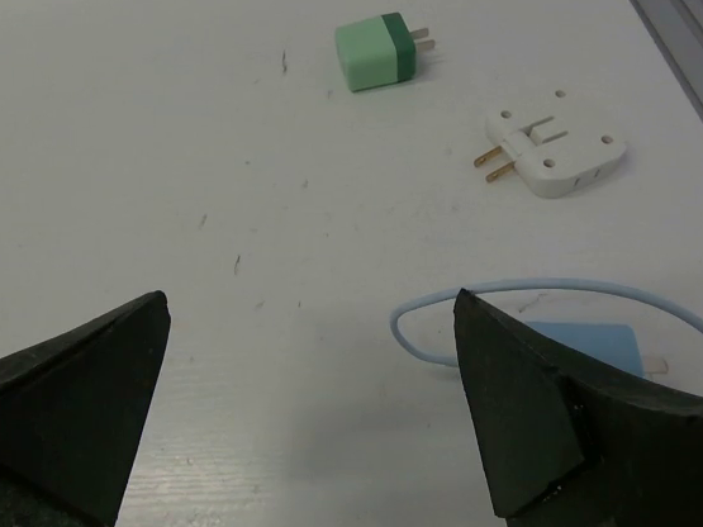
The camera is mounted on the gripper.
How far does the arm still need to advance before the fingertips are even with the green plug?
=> 20.4 centimetres.
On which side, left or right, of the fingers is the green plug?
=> Right.
